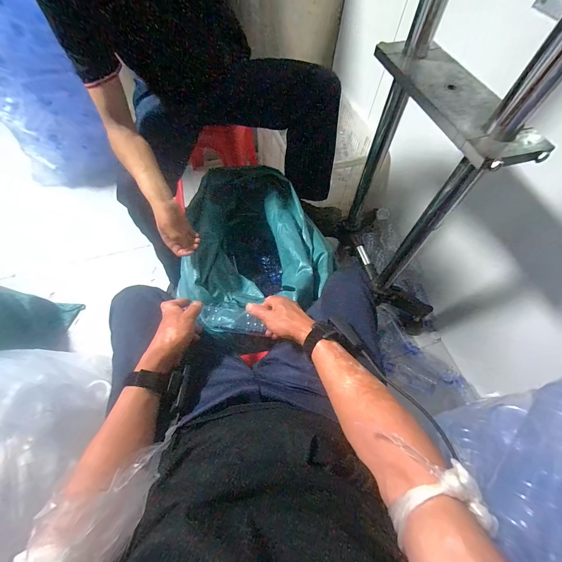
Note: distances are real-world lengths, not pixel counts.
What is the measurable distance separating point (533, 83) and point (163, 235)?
0.681 metres

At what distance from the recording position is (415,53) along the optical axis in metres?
0.541

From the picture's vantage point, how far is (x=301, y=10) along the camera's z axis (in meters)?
1.092

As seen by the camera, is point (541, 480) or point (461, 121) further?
point (461, 121)

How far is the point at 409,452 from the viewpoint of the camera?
11.23 inches

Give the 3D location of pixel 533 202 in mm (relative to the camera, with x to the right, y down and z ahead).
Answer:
(634, -197, 670)

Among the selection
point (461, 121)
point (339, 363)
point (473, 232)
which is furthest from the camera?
point (473, 232)

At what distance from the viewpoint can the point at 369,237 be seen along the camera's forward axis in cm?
114.1

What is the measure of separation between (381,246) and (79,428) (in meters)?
1.116

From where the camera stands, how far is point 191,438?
35.0 centimetres

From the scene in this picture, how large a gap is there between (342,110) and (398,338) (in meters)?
1.052

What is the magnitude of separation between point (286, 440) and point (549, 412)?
32.5 cm

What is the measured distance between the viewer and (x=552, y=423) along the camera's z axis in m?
0.304

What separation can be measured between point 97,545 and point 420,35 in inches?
35.17

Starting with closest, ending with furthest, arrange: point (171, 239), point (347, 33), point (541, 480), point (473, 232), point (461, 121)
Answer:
point (541, 480)
point (461, 121)
point (171, 239)
point (473, 232)
point (347, 33)

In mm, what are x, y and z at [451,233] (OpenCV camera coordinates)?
(590, -165, 923)

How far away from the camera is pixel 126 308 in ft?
1.892

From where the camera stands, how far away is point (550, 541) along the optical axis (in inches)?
8.71

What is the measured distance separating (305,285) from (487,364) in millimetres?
785

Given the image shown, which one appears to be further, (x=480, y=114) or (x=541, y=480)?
(x=480, y=114)

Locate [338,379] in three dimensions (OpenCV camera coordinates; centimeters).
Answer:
(8.2, 14.0, 38.1)

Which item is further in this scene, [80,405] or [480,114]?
[80,405]

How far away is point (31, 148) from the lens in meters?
1.215
